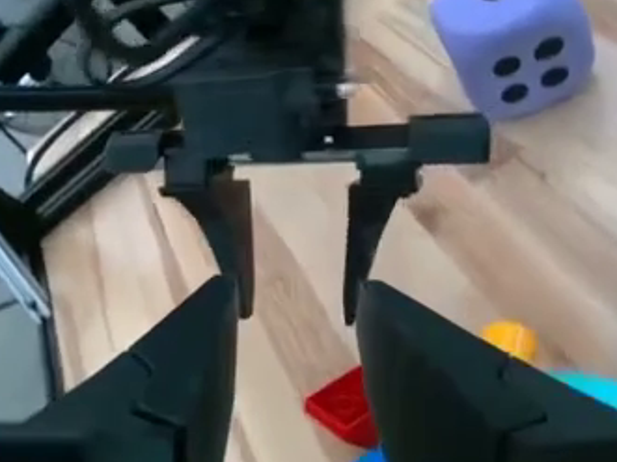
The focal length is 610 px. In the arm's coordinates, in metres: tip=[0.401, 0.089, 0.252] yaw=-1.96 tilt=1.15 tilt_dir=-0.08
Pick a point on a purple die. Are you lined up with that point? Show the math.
Purple die: at (507, 10)
Going straight down, the gripper lands: below the image
Error right in the image ~ 0.063 m
Error up in the image ~ 0.263 m
Image right, in the arm's axes = (cos(yaw), sin(yaw)) = (cos(-1.96), sin(-1.96)) = (-0.379, -0.925)
Image up, in the arm's axes = (-sin(yaw), cos(yaw)) = (0.925, -0.379)
Move = error right * image right + error up * image up = 0.063 * (-0.379, -0.925) + 0.263 * (0.925, -0.379) = (0.219, -0.158) m
Target = tip + move = (0.401, 0.089) + (0.219, -0.158) = (0.620, -0.069) m
Distance to move = sqrt(0.219**2 + (-0.158)**2) = 0.270 m
Lined up (within 0.02 m)? 0.270 >= 0.02, so no
